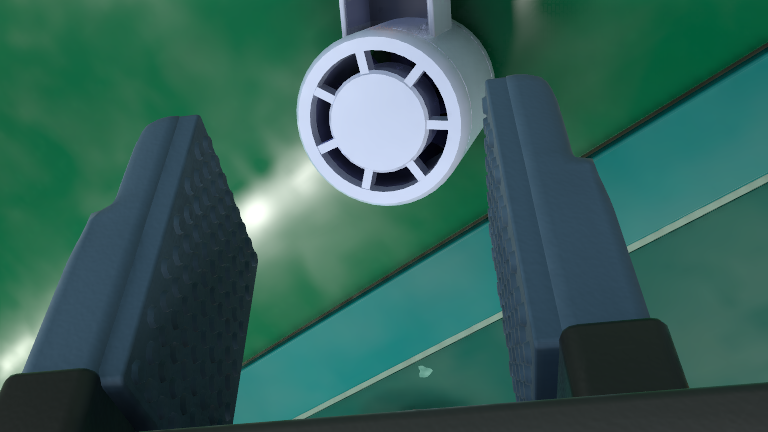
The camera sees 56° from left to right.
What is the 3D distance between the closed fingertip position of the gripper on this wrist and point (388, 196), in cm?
8.8

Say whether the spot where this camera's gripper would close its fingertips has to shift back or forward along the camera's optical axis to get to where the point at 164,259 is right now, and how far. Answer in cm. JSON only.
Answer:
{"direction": "back", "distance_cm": 3.3}

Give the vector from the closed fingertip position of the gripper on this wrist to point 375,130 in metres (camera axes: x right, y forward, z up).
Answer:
(0.002, 0.081, 0.019)

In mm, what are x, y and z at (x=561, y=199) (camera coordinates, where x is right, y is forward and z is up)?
(23, 93, 2)

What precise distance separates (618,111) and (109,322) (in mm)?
212

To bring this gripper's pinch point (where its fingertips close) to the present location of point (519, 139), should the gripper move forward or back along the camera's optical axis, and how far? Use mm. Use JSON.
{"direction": "back", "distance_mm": 28}

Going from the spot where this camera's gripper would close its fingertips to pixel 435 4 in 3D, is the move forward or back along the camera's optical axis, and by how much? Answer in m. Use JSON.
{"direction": "forward", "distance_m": 0.084}

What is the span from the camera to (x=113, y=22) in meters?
0.294

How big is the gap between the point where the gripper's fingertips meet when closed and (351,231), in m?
0.184

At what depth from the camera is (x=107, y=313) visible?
0.090 metres

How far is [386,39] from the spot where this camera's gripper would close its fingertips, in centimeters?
8.3

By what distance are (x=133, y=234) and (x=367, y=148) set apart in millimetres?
122

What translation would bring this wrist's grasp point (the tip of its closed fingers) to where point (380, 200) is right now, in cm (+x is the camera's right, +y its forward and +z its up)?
(0.4, 8.9, -0.2)

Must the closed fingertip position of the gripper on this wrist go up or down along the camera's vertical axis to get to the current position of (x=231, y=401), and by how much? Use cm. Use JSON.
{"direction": "down", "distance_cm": 3.8}

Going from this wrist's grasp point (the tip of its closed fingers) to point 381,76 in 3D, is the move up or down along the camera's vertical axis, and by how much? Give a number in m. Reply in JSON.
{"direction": "up", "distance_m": 0.033}

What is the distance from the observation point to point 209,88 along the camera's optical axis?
0.298 m

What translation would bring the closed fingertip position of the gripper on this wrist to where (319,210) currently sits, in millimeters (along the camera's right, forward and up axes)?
(-24, 183, -4)

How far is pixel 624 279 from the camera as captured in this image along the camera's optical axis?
3.25 inches

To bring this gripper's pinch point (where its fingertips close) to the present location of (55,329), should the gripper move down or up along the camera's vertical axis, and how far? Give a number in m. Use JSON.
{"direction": "down", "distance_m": 0.021}

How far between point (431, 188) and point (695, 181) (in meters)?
0.107
